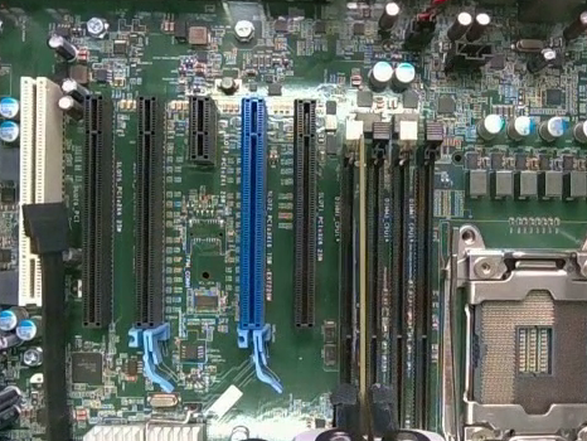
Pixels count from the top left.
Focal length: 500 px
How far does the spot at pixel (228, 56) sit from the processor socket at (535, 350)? Roughly 175 mm in a straight line.
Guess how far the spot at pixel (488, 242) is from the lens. That's 200 mm.
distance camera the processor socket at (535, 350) Looks like 196 mm.
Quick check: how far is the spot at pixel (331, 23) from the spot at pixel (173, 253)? roughly 114 mm
